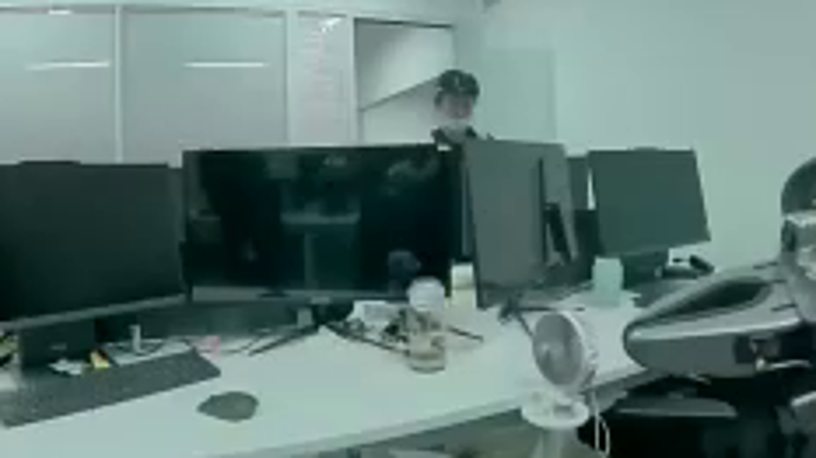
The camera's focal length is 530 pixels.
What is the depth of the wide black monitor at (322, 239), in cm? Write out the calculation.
True span ≈ 35.1 cm
Edge pixels: (319, 147), (324, 298)
Span in pixels = √((324 - 319)² + (298 - 147)²) = 151 px
Depth = focal length · true span / span in pixels = 530 · 35.1 / 151 = 123.2 cm
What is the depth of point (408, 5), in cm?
410.9
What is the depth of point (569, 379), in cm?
82.0
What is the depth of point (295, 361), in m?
1.096
